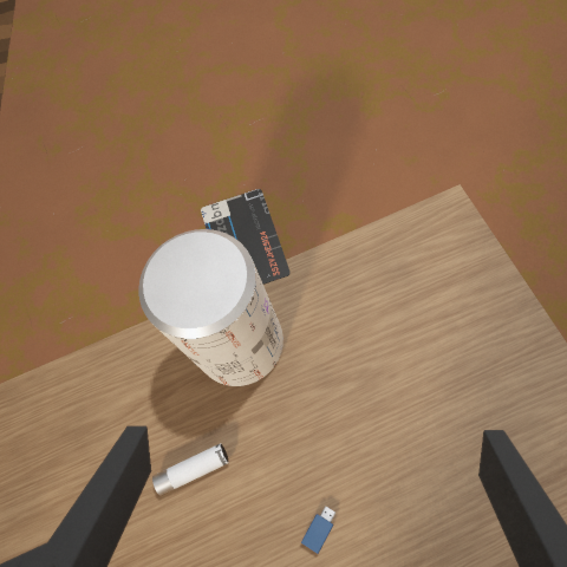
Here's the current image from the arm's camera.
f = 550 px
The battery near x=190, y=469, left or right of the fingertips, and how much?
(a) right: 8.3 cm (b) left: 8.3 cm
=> (b) left: 8.3 cm
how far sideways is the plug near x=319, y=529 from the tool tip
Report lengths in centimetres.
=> Right: 0.3 cm.
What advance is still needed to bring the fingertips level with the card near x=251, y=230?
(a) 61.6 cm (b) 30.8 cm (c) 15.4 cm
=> (b) 30.8 cm
